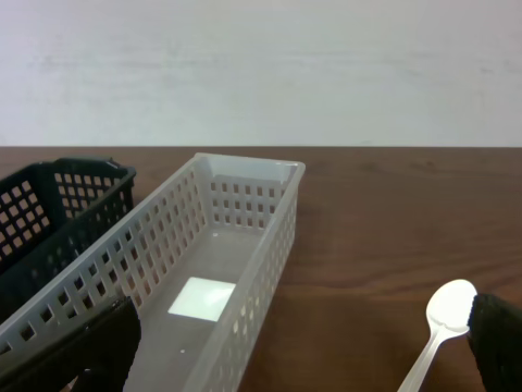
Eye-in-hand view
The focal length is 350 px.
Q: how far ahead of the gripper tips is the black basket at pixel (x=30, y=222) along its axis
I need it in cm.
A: 24.4 cm.
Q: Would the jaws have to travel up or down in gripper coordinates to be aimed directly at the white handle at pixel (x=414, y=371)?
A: Down.
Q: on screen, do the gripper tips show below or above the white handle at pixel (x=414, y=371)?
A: Above.
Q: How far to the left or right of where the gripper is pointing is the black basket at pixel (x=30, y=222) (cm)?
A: Left: 27.8 cm.
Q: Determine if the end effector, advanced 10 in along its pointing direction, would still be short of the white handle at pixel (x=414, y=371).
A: No.
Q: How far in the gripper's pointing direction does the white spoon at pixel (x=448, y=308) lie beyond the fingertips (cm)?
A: 16.5 cm.
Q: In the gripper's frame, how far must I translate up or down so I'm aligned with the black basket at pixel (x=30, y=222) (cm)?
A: Down: 10.6 cm.
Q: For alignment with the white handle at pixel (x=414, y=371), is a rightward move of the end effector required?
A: Yes.
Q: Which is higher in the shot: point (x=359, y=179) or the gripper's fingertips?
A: Point (x=359, y=179).
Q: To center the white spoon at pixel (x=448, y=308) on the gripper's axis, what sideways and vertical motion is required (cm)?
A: Right: 13.0 cm, down: 14.5 cm.
